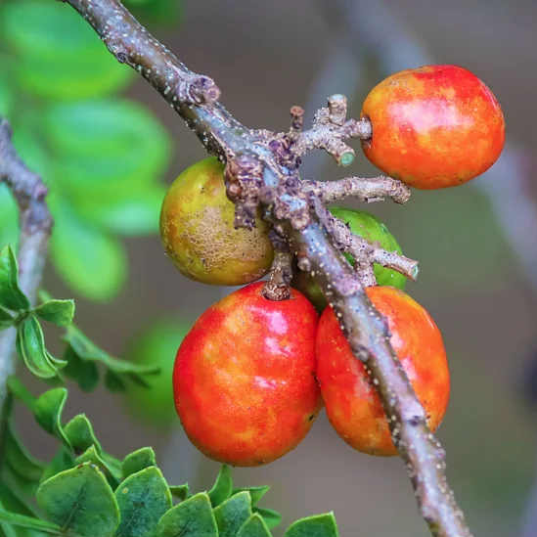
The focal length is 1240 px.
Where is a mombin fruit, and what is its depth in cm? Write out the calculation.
Pixel: (249, 377)
Opposite edges: (228, 463), (261, 283)
Apparent size = √((261 - 228)² + (463 - 283)²) = 183 px
Real size ≈ 3.3 cm
Depth = focal length · real size / apparent size = 1240 · 3.3 / 183 = 22.4 cm
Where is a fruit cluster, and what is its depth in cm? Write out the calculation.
Pixel: (290, 338)
Opposite edges: (204, 453), (466, 71)
Apparent size = √((466 - 204)² + (453 - 71)²) = 463 px
Real size ≈ 8.4 cm
Depth = focal length · real size / apparent size = 1240 · 8.4 / 463 = 22.5 cm
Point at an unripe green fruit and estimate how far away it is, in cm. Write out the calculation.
Pixel: (211, 231)
Opposite edges: (176, 179), (246, 284)
Apparent size = √((246 - 176)² + (284 - 179)²) = 126 px
Real size ≈ 2.3 cm
Depth = focal length · real size / apparent size = 1240 · 2.3 / 126 = 22.6 cm
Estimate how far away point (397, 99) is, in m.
0.225
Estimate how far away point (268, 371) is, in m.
0.221
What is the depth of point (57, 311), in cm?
22.1
